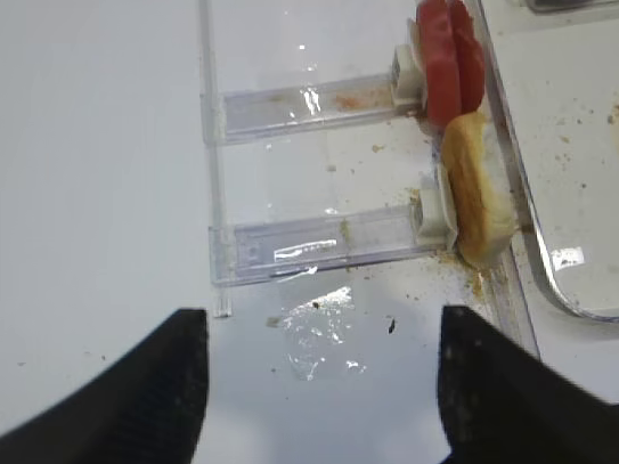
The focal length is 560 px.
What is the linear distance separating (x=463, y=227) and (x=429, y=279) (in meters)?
0.050

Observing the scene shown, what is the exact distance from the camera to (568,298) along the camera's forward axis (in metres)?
0.331

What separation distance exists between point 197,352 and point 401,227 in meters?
0.256

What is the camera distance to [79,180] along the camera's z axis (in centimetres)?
38.9

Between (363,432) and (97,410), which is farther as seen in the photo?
(363,432)

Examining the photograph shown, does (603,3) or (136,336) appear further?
(603,3)

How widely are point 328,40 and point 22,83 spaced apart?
0.753 feet

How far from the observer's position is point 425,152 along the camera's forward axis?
0.373 m

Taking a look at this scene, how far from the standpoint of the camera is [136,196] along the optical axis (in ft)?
1.250

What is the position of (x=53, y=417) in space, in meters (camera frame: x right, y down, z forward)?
(-0.035, 0.025, 0.077)

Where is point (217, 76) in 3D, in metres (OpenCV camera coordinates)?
(-0.067, -0.113, 0.406)

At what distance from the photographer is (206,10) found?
0.426 meters

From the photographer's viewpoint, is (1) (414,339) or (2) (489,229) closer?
(2) (489,229)

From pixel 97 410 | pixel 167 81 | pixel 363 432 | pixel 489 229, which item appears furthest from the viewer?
pixel 167 81

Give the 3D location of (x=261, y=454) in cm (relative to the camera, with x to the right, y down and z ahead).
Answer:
(-2.7, 12.6, 32.2)

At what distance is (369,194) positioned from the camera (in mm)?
367

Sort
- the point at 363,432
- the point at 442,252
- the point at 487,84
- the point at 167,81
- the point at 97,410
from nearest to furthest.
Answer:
the point at 97,410, the point at 363,432, the point at 442,252, the point at 487,84, the point at 167,81

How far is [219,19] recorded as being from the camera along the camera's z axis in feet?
1.386

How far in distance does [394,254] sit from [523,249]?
0.260 ft

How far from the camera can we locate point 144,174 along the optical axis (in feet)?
1.266

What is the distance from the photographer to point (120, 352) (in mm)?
348

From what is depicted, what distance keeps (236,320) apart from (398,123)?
0.561 feet

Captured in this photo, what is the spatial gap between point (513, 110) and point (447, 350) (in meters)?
0.300
